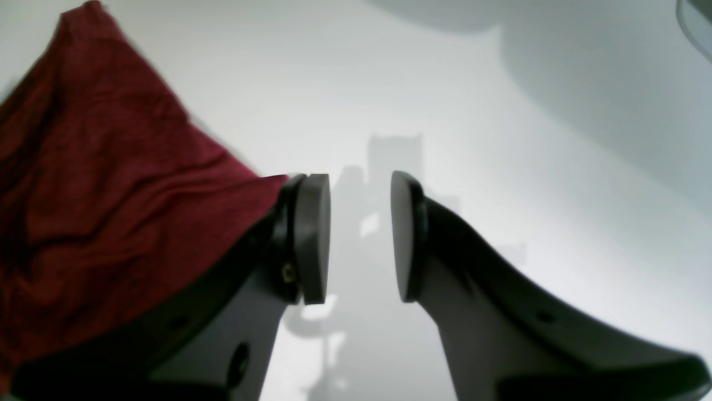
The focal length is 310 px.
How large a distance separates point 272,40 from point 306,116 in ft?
0.22

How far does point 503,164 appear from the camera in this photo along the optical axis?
205 mm

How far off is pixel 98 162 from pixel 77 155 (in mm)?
16

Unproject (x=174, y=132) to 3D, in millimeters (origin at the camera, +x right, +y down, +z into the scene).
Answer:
(-125, -46, 208)

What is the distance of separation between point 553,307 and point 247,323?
6.2cm

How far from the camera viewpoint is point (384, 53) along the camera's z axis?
0.730 ft

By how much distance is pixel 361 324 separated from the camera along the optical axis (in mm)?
180

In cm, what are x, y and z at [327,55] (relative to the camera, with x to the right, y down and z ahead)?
(-2.1, -10.5, 22.2)

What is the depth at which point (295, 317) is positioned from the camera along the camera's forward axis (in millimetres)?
181

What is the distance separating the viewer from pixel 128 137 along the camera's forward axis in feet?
0.68

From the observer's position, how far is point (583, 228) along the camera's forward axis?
19.5 cm

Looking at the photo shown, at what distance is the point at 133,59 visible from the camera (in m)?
0.22

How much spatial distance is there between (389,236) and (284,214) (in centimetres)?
11.6

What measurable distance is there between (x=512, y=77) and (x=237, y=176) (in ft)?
0.67

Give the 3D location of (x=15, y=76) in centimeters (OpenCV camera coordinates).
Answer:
(-25.0, -9.1, 21.8)

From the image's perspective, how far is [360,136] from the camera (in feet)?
0.68

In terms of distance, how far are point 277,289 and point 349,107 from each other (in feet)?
0.51

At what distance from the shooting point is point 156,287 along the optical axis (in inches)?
7.38
